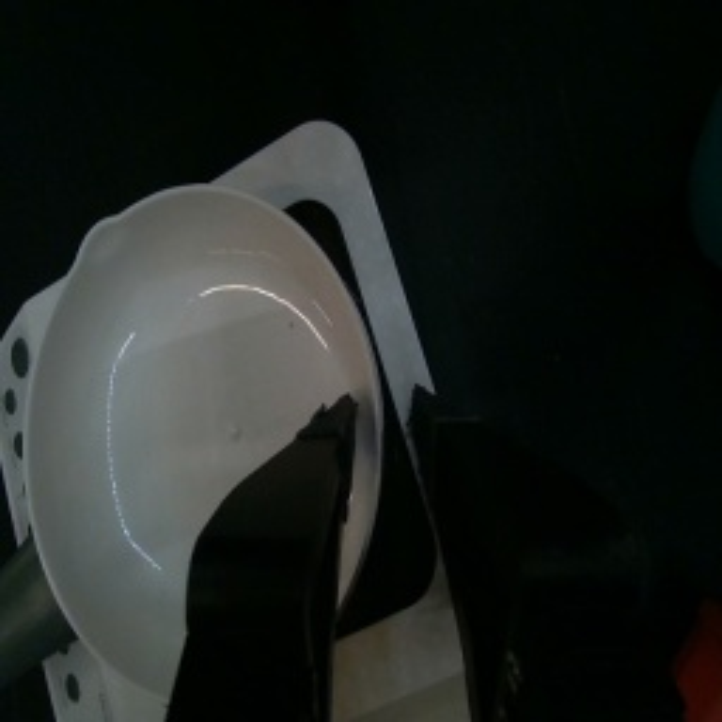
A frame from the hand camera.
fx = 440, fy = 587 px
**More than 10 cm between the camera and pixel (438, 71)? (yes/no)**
Yes

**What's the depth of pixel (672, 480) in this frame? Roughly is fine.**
Around 16 cm

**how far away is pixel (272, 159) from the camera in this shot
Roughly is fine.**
Around 17 cm

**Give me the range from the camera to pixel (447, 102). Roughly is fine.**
Around 19 cm

